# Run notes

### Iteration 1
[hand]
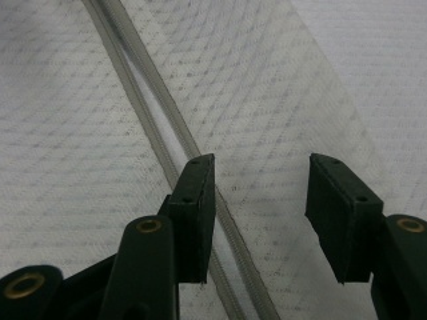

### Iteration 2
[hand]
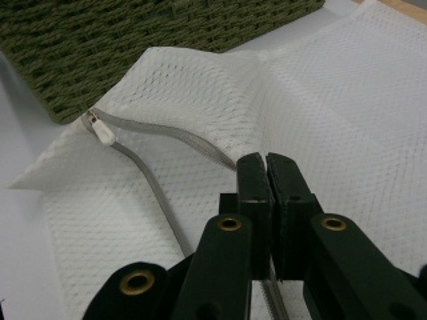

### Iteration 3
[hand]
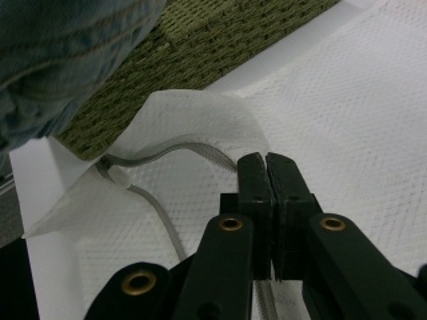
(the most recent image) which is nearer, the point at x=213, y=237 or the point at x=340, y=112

The point at x=213, y=237

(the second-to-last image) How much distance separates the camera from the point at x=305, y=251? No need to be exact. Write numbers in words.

Seventy-seven millimetres

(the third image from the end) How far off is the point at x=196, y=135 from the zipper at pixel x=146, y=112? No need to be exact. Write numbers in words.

Twenty-five millimetres

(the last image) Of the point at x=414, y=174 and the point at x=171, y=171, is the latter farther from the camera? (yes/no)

Yes

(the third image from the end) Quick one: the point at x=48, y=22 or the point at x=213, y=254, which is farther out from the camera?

The point at x=48, y=22

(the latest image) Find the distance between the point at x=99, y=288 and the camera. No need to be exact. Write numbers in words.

Two hundred forty-two millimetres

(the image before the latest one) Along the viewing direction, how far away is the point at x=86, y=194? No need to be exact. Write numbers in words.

Two hundred forty-five millimetres

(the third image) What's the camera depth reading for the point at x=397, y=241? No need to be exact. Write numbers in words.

One hundred ninety-three millimetres

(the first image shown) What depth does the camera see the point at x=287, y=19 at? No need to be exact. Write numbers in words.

One hundred forty-four millimetres

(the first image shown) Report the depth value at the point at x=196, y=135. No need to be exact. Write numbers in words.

One hundred twenty-five millimetres

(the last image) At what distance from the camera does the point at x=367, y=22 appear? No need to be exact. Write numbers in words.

Three hundred nineteen millimetres

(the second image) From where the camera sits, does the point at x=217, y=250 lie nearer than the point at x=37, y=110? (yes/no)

Yes

